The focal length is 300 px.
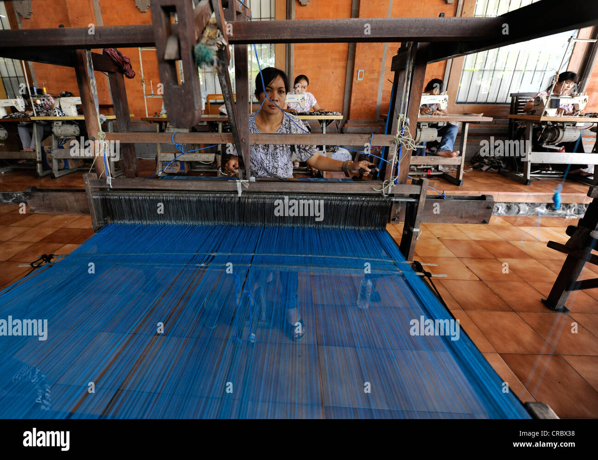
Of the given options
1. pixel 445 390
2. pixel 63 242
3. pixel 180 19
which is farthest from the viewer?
pixel 63 242

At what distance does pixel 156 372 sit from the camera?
0.89m

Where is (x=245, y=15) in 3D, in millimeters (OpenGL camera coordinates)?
(-280, 1122, -1576)

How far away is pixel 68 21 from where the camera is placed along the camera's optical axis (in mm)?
6211

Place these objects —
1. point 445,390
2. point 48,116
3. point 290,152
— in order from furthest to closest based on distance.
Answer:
1. point 48,116
2. point 290,152
3. point 445,390

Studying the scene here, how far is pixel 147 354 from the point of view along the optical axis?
0.94m

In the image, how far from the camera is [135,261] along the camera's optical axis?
1.40 metres

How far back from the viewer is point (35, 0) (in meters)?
6.13

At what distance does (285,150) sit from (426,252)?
1.76m

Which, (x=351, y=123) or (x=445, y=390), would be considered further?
(x=351, y=123)

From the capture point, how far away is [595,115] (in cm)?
427

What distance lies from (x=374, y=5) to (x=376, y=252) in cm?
601

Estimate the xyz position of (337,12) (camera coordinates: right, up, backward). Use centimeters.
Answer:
(74, 414, -573)

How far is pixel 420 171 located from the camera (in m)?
5.23

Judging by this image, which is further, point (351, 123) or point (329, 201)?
point (351, 123)

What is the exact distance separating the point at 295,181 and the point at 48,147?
16.4 ft

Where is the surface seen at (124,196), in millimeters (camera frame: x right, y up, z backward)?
(-945, 182, -1634)

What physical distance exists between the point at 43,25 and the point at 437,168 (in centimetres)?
844

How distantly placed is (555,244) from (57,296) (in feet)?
10.0

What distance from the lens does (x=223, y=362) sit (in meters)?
0.92

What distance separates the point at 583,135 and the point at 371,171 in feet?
21.8

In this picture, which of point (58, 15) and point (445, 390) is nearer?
point (445, 390)

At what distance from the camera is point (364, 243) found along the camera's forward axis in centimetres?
155
